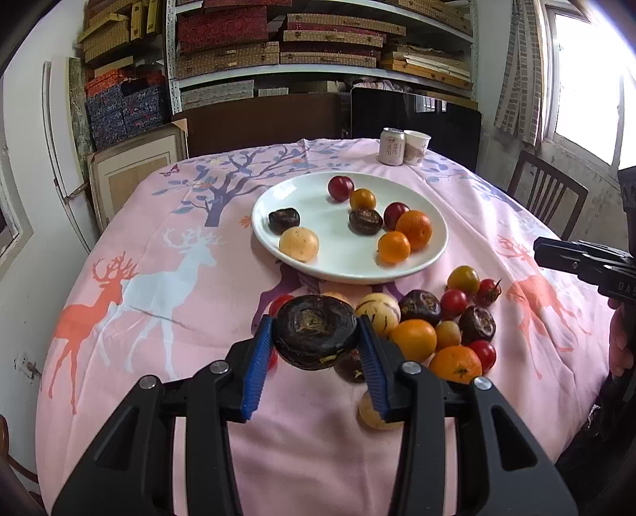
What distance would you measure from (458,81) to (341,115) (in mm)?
883

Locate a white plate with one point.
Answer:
(318, 261)

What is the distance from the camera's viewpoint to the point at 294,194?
14.59 inches

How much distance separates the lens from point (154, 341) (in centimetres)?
18.6

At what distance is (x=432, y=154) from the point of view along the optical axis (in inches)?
25.11

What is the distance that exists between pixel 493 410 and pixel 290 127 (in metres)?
1.328

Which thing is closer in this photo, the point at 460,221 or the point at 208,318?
the point at 208,318

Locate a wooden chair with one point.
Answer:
(547, 190)

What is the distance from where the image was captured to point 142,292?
23.2 cm

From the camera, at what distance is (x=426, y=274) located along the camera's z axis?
26.5cm

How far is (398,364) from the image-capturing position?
0.263 ft

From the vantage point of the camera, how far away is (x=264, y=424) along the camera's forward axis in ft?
0.470

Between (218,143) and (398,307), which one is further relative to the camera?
(218,143)

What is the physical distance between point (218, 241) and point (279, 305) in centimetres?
15.7

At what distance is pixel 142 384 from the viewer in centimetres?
6.0

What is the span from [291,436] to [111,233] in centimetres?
43.1

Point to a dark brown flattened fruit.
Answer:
[315, 331]

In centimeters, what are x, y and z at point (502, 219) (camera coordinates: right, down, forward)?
(36.4, -8.1, 36.7)

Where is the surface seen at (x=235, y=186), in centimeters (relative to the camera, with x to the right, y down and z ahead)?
(-15.5, -14.7, 44.7)

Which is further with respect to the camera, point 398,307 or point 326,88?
point 326,88
